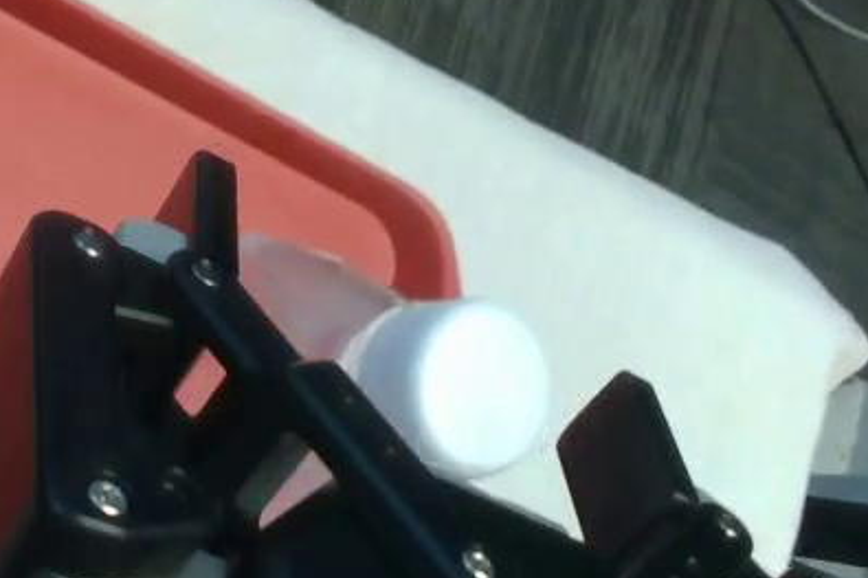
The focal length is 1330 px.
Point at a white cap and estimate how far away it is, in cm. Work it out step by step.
Location: (455, 374)
Endpoints: (401, 308), (526, 452)
Span in pixels = √((526 − 401)² + (452 − 308)²) = 191 px
True span ≈ 3.4 cm
Depth = focal length × true span / span in pixels = 1330 × 3.4 / 191 = 23.7 cm
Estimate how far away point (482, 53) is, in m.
1.474
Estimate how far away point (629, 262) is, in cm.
55.7
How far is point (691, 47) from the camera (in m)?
1.629
